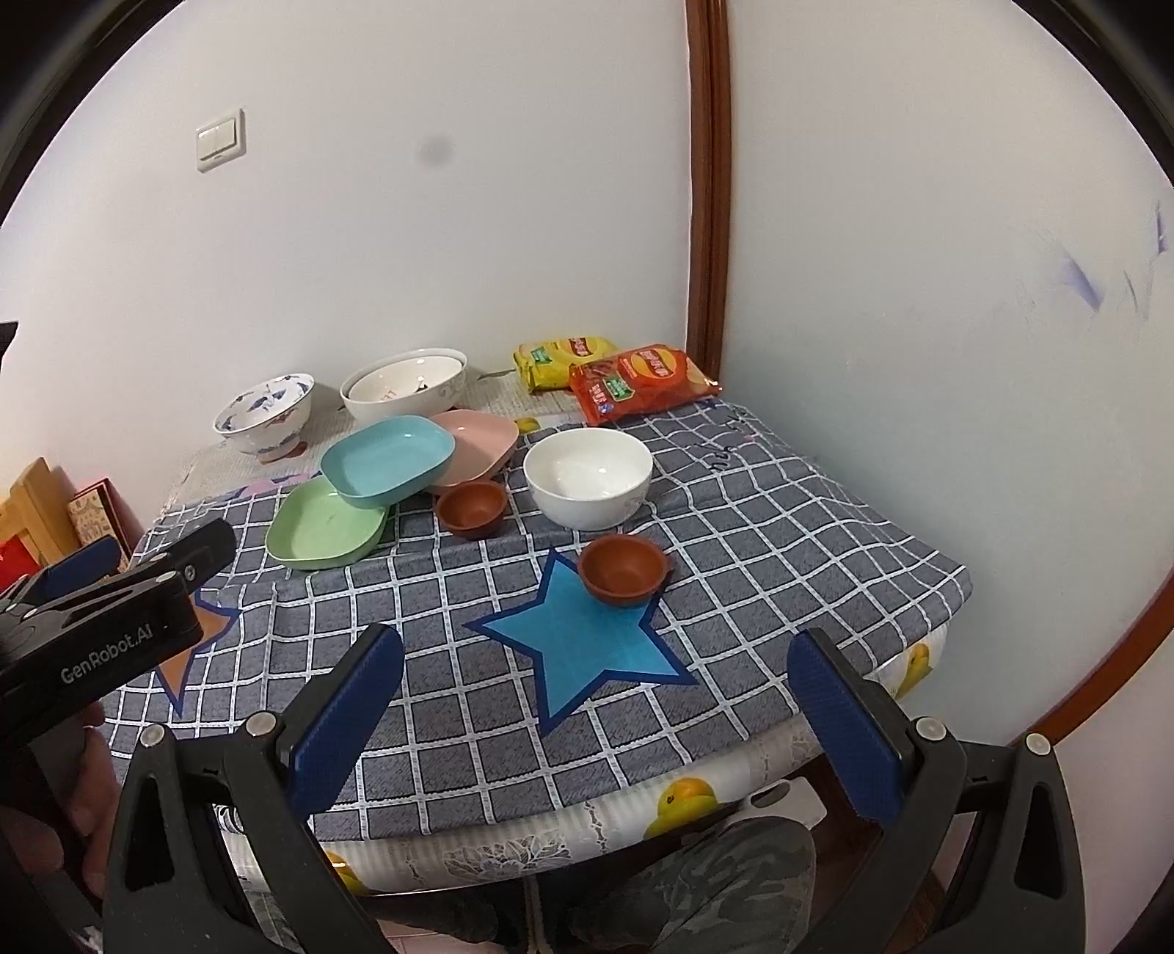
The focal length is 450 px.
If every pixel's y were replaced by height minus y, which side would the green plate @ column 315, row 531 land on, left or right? Left
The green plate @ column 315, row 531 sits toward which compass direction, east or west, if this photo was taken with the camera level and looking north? West
